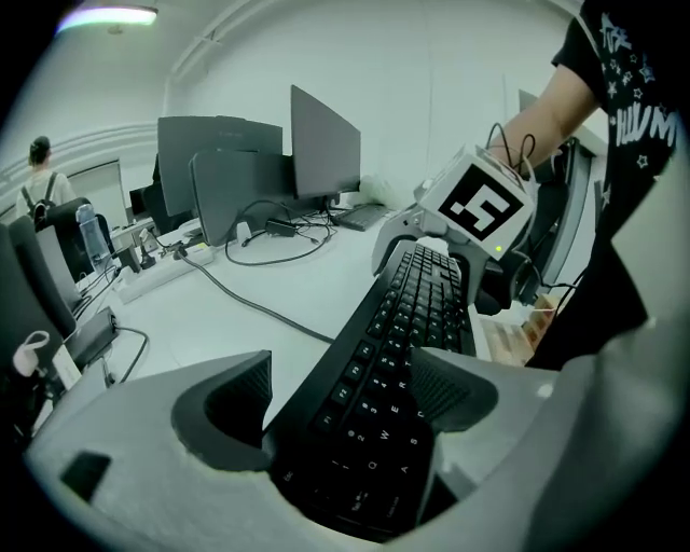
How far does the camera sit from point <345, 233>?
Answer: Approximately 522 millimetres.
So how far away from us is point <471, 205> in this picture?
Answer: It's 103 millimetres away.
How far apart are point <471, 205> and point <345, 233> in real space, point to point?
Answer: The distance is about 437 millimetres.
